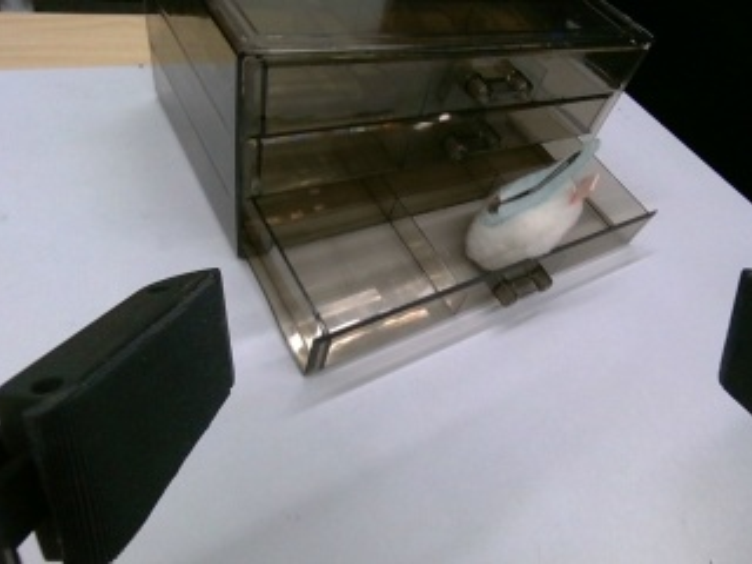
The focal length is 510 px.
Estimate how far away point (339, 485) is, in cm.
19.0
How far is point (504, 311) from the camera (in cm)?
26.8
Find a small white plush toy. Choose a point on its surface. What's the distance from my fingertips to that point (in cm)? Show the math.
Where the fingertips would meet: at (487, 291), depth ≈ 11.2 cm
Small white plush toy: at (529, 217), depth ≈ 24.4 cm
Ahead = object depth - fingertip depth = 24.4 - 11.2 = 13.2 cm
Right of the fingertips ≈ 3.2 cm
Down from the fingertips ≈ -3.3 cm
Straight-line distance = sqrt(ahead^2 + right^2 + down^2) = sqrt(13.2^2 + 3.2^2 + (-3.3)^2) = 14.0 cm
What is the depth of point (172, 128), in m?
0.279
